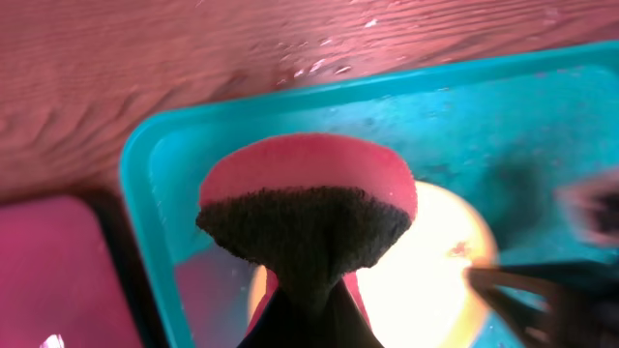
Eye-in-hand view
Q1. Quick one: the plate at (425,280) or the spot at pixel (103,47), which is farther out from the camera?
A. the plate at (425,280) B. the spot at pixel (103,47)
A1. A

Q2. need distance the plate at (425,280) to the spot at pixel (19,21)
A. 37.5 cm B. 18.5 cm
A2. A

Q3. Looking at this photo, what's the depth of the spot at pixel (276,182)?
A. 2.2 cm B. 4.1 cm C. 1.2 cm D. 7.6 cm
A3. D

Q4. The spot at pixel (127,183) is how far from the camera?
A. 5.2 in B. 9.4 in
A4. B

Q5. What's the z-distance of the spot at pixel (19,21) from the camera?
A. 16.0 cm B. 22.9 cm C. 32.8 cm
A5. B

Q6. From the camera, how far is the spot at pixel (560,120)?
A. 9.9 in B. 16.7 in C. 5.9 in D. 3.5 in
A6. A

